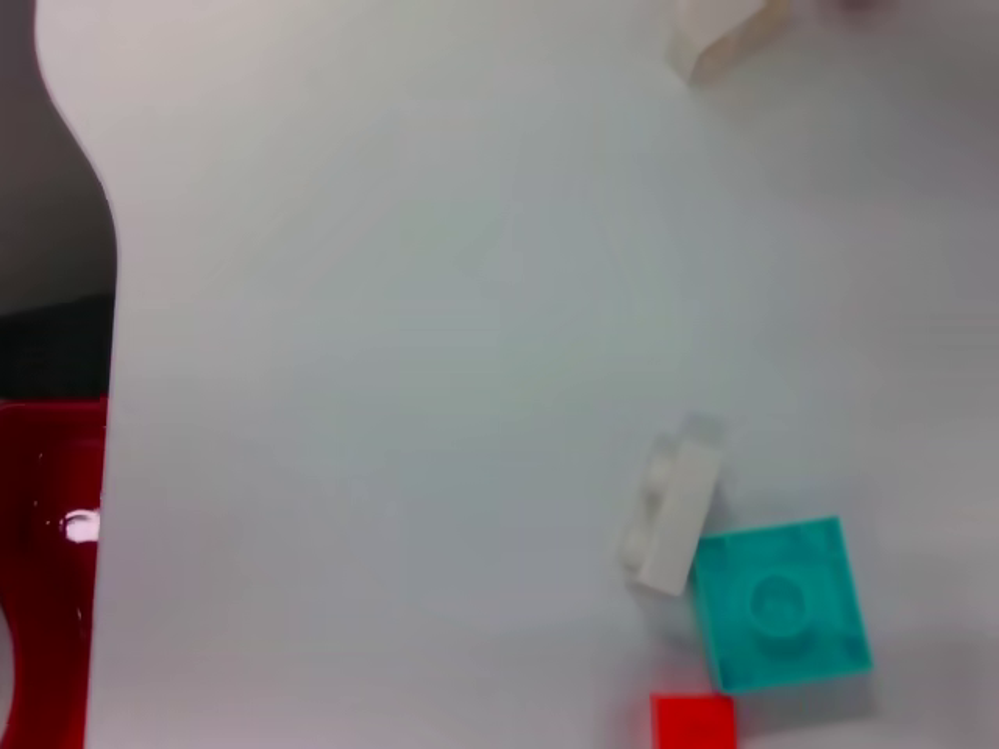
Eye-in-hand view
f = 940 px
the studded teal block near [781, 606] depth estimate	19.7 centimetres.
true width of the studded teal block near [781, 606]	3.3 centimetres.
